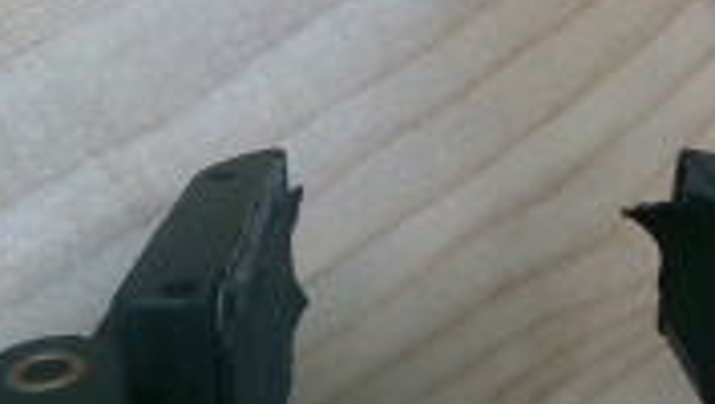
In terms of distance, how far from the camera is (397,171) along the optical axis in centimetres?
12.7

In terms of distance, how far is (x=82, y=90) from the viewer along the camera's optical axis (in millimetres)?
127

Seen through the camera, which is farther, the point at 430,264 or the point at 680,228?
the point at 430,264

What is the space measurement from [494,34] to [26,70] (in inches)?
2.71

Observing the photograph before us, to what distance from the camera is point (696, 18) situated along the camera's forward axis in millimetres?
140

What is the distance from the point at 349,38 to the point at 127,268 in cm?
4.7

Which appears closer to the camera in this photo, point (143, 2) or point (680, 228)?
point (680, 228)

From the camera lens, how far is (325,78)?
131 millimetres

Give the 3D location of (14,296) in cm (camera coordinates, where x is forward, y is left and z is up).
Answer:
(11.8, 4.5, -1.3)

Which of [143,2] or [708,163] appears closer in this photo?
[708,163]

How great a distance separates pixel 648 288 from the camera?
0.410 ft

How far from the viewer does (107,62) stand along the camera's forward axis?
5.08 inches

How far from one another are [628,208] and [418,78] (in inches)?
1.45

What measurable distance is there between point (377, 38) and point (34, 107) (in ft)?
0.164

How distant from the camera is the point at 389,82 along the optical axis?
13.2 centimetres

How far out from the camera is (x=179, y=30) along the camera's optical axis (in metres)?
0.131

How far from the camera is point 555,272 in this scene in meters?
0.124

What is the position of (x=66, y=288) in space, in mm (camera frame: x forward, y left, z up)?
(118, 38, -12)

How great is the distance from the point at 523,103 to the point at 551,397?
1.74 inches

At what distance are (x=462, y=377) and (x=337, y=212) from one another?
0.095ft

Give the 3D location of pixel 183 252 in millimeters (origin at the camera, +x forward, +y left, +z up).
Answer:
(84, 16, -5)
